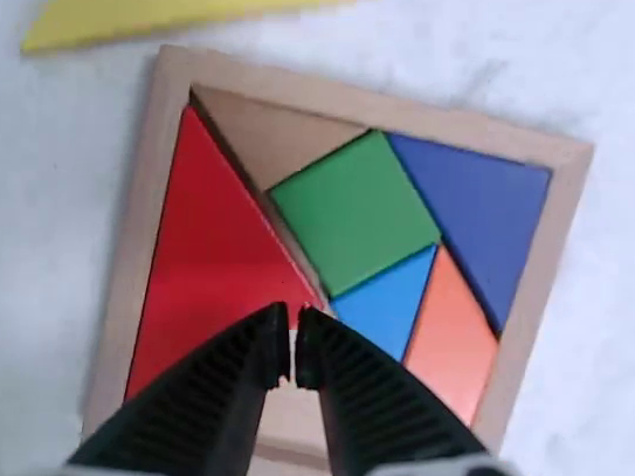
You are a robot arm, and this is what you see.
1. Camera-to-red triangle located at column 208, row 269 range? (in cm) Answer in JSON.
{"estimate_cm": 14.6}
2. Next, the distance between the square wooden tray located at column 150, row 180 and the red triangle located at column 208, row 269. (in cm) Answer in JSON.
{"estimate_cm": 2.9}
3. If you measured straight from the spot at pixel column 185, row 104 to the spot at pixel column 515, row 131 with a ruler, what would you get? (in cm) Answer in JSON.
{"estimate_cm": 8.8}
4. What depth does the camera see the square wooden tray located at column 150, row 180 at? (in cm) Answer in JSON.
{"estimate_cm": 14.5}
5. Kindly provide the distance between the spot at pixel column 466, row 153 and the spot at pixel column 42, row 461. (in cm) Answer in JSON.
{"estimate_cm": 15.2}
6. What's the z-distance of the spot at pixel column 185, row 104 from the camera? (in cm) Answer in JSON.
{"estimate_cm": 14.1}
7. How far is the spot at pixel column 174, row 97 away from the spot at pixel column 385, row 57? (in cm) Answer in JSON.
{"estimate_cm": 5.9}
